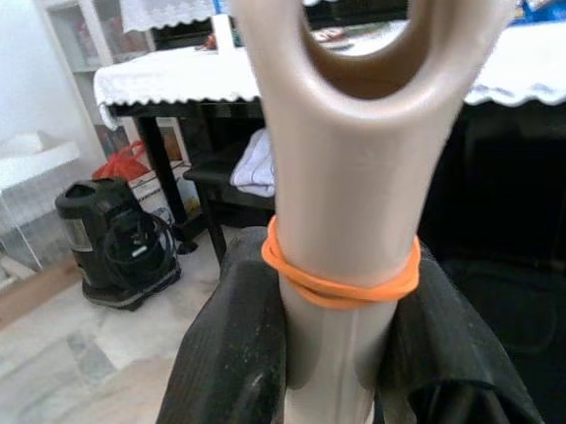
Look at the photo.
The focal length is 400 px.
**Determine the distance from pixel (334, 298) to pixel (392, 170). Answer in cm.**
2.1 cm

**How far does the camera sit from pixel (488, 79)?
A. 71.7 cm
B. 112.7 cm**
A. 71.7 cm

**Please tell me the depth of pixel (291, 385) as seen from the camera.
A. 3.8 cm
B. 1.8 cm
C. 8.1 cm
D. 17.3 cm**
C. 8.1 cm

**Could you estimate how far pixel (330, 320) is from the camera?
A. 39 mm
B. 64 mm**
B. 64 mm

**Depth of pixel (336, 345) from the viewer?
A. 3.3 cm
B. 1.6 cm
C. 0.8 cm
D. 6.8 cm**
D. 6.8 cm

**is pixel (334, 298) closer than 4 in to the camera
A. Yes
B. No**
A. Yes

